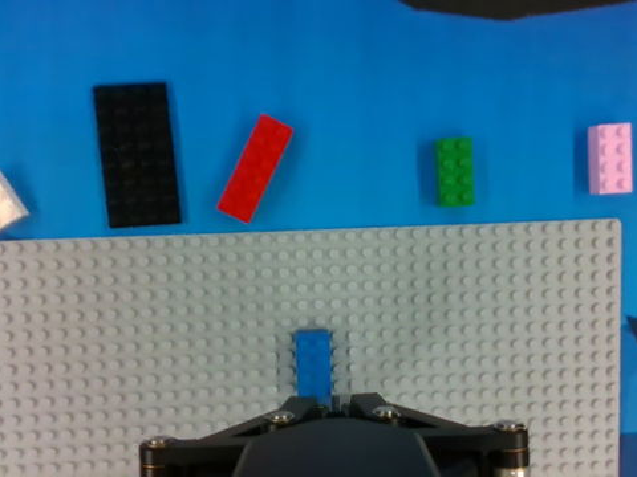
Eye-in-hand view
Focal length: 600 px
(1) Pulling a string tight with the pink block at (608, 158) as the anchor and the grey studded baseplate as the far end, which way does it stretch in the image, right or left?
Solution: left
(2) Which direction, right or left, should a viewer glance to move from the grey studded baseplate over to the blue Lego block at (313, 363) in this picture?
Solution: right
(3) To drag a selection box from the center of the grey studded baseplate to the center of the green block at (454, 172) in top-origin pixel coordinates, would the y displacement be negative or positive?
Solution: negative
(4) If I drag the green block at (454, 172) straight away from the pink block at (608, 158), which way does it move in the image, left or right?
Solution: left
(5) If I drag the green block at (454, 172) straight away from the blue Lego block at (313, 363), which way does it move in the image, left or right?
Solution: right
